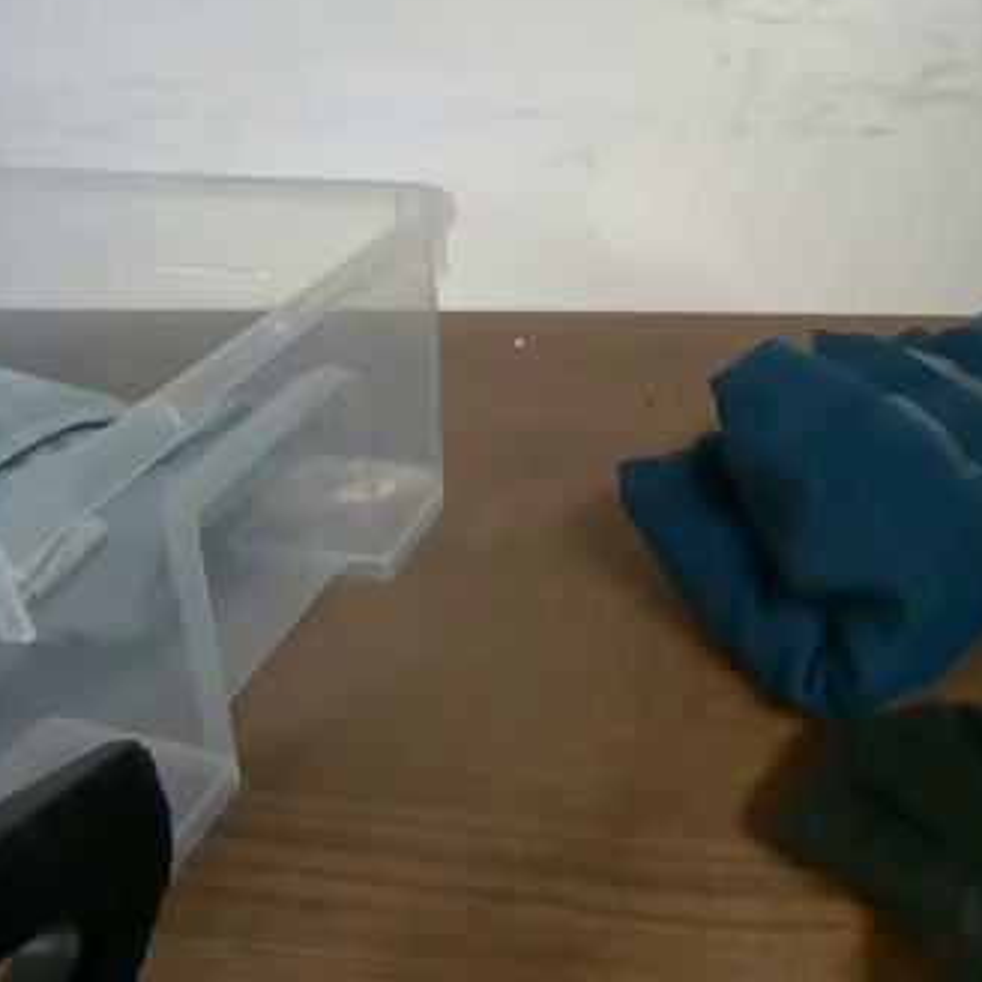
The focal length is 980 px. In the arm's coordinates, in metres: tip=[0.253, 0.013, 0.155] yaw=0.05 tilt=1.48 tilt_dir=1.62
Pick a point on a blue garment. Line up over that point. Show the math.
Blue garment: pixel (923, 462)
Where the gripper would land: below the picture
Gap right in the picture ~ 0.090 m
Gap up in the picture ~ 0.197 m
Picture right, in the arm's axes = (cos(yaw), sin(yaw)) = (cos(0.05), sin(0.05)) = (0.999, 0.050)
Picture up, in the arm's axes = (-sin(yaw), cos(yaw)) = (-0.050, 0.999)
Move = gap right * picture right + gap up * picture up = 0.090 * (0.999, 0.050) + 0.197 * (-0.050, 0.999) = (0.080, 0.201) m
Target = tip + move = (0.253, 0.013) + (0.080, 0.201) = (0.333, 0.214) m
Length of the move = sqrt(0.080**2 + 0.201**2) = 0.216 m
Lined up before the move (within 0.02 m)? 0.216 >= 0.02, so no
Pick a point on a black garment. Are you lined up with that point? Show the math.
Black garment: pixel (956, 800)
Where the gripper would land: below the picture
Gap right in the picture ~ 0.084 m
Gap up in the picture ~ 0.110 m
Picture right, in the arm's axes = (cos(yaw), sin(yaw)) = (cos(0.05), sin(0.05)) = (0.999, 0.050)
Picture up, in the arm's axes = (-sin(yaw), cos(yaw)) = (-0.050, 0.999)
Move = gap right * picture right + gap up * picture up = 0.084 * (0.999, 0.050) + 0.110 * (-0.050, 0.999) = (0.078, 0.114) m
Target = tip + move = (0.253, 0.013) + (0.078, 0.114) = (0.331, 0.127) m
Length of the move = sqrt(0.078**2 + 0.114**2) = 0.138 m
Lined up (within 0.02 m)? 0.138 >= 0.02, so no
